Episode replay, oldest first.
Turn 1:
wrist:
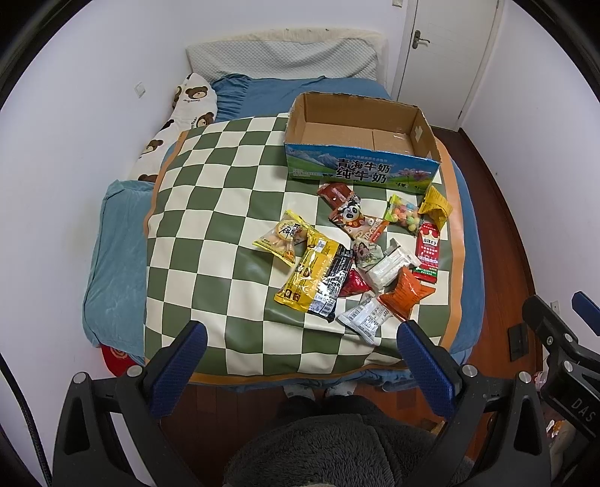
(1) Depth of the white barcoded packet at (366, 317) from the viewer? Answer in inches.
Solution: Roughly 19.8 inches
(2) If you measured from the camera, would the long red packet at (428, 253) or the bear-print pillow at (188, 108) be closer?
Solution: The long red packet
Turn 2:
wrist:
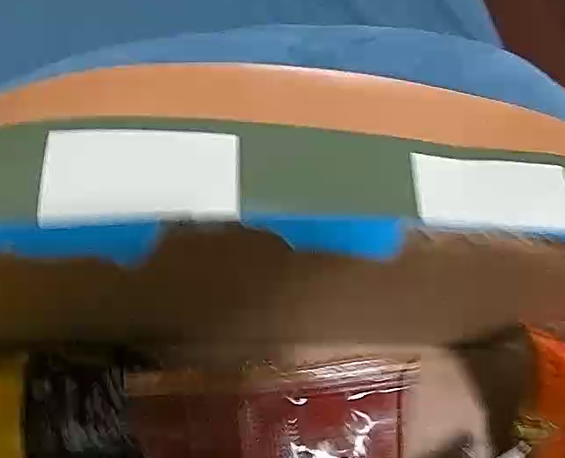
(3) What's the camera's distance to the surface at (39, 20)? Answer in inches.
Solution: Roughly 25.6 inches
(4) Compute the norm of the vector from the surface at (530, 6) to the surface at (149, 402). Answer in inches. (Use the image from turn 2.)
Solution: Roughly 71.9 inches
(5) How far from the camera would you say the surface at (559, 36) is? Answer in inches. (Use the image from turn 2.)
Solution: Roughly 59.9 inches
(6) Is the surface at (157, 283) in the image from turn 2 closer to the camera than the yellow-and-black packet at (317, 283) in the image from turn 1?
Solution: Yes
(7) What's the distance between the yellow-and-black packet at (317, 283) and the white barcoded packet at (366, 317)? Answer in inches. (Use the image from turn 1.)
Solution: Roughly 5.4 inches
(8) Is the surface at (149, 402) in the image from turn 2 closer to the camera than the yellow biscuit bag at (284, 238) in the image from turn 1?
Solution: Yes
